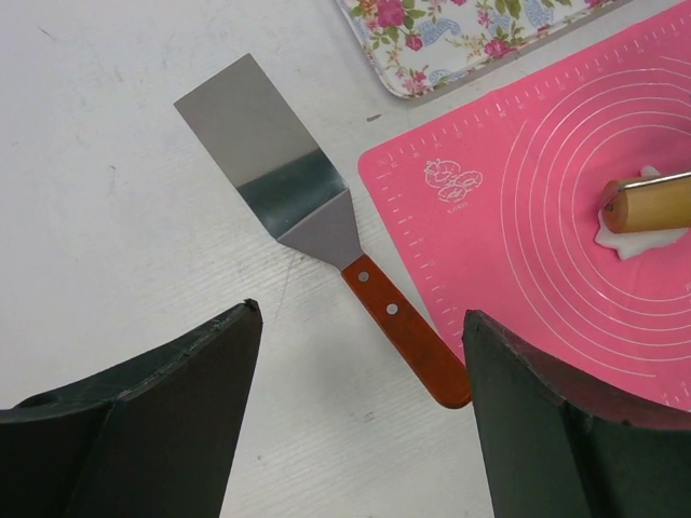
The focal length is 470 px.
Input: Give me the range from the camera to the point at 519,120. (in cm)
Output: Approx. 36.8 centimeters
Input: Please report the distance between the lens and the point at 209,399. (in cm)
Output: Approx. 11.0 centimeters
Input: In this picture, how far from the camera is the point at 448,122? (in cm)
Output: Approx. 36.8 centimeters
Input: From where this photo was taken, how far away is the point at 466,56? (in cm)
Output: Approx. 36.9 centimeters
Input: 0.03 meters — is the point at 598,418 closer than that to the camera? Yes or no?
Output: No
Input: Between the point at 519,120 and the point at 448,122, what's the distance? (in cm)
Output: Approx. 5.8 centimeters
